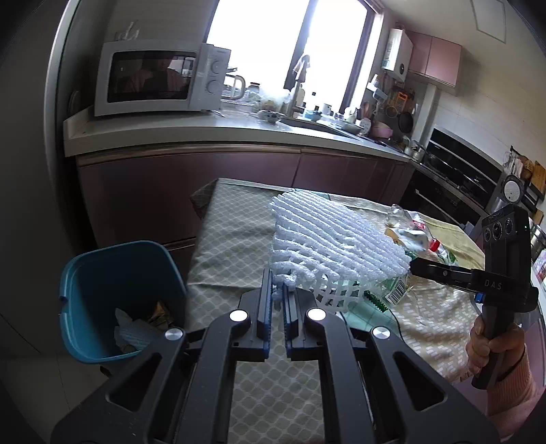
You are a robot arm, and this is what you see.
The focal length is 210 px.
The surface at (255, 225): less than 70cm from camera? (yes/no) yes
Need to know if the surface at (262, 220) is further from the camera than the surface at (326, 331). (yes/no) yes
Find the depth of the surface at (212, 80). about 58.0cm
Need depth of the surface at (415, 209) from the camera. about 158.4cm
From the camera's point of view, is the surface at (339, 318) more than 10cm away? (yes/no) no
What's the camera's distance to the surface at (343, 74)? about 148.2cm
